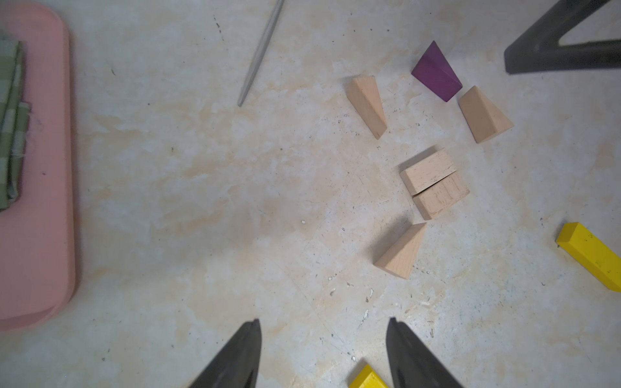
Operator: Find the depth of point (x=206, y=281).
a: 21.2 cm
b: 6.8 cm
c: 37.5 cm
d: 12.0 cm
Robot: a
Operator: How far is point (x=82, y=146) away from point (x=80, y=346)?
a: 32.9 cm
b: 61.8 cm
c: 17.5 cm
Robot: c
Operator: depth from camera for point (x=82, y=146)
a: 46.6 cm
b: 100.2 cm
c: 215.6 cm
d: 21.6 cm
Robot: d
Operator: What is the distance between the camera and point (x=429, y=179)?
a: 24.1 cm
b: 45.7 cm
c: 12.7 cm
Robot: a
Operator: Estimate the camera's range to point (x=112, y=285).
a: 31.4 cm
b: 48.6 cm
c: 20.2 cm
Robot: c
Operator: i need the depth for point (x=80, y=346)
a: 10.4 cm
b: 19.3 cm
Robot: b
